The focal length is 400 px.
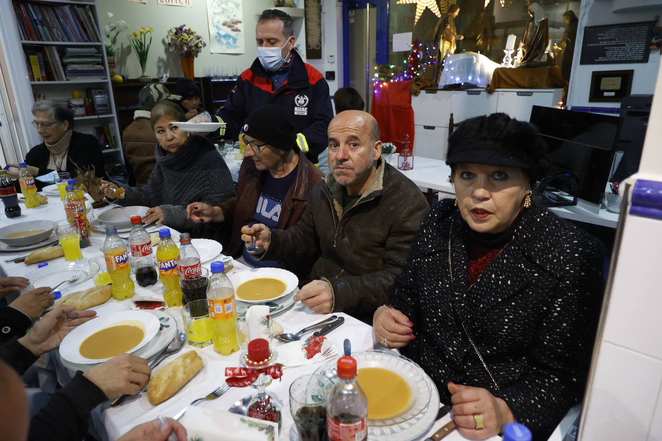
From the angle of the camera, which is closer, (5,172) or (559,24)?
(5,172)

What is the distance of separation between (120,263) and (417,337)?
1197 mm

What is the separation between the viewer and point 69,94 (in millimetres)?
5188

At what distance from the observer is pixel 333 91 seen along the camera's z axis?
752cm

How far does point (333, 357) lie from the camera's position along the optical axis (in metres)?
1.25

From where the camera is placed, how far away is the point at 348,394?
32.4 inches

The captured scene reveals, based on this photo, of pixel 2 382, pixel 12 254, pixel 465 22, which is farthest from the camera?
pixel 465 22

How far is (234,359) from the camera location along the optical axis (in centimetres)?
128

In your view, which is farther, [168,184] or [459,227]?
[168,184]

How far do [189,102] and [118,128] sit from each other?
1372 mm

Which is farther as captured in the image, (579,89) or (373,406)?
(579,89)

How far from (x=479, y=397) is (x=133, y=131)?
3.98 metres

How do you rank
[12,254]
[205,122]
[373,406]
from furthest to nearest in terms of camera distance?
1. [205,122]
2. [12,254]
3. [373,406]

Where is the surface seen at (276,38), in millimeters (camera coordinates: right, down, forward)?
(-453, -1524, 3357)

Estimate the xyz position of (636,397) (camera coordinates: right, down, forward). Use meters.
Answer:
(0.60, 0.35, 0.79)

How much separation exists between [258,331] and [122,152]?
5.21m

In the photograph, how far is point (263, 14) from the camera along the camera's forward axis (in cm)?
344

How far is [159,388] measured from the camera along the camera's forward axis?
1.10 meters

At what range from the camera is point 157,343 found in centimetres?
131

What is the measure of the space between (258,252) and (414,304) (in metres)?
0.99

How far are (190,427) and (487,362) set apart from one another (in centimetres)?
89

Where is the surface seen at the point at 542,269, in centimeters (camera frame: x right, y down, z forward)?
(61, 14, 116)

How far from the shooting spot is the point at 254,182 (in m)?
2.68
